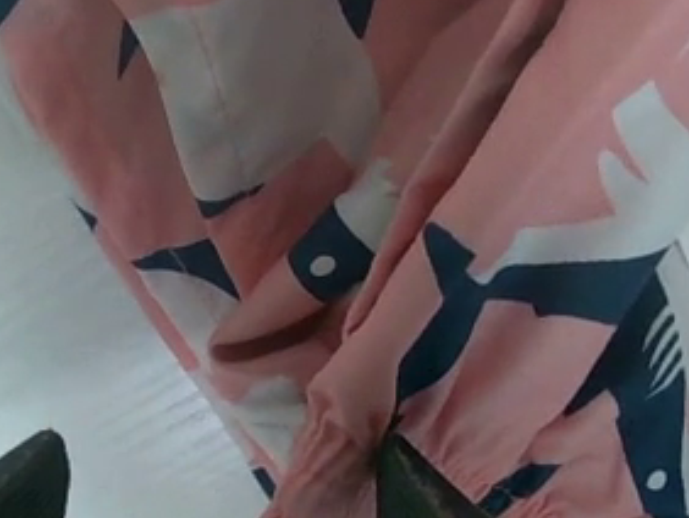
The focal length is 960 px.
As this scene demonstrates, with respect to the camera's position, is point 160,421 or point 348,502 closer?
point 348,502

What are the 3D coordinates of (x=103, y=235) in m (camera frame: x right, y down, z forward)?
(-0.047, -0.005, 0.184)

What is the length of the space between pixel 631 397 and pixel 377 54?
79 millimetres

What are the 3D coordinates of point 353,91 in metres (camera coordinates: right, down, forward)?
(0.001, -0.029, 0.172)

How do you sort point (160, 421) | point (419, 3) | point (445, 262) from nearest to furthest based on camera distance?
point (445, 262) → point (419, 3) → point (160, 421)

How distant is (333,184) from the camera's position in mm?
178

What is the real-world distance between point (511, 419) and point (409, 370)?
2.4cm

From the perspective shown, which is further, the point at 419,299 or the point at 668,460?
the point at 668,460

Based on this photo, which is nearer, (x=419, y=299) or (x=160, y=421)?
(x=419, y=299)

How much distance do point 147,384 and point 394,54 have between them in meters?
0.085

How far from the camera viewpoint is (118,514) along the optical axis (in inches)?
8.21

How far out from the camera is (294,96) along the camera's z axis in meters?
0.166

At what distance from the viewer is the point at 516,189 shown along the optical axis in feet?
0.449

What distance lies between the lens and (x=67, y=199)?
18.2cm

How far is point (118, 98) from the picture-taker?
167mm

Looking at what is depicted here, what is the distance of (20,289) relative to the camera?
18.5 cm

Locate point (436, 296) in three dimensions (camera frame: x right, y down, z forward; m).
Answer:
(0.013, 0.006, 0.140)

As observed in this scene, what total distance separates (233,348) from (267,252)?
0.020 meters

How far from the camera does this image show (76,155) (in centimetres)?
17.1

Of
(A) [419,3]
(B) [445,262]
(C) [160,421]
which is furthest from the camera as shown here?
(C) [160,421]

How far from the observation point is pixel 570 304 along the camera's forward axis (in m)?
0.152

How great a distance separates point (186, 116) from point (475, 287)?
2.18 inches

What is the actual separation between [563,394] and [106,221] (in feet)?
0.293
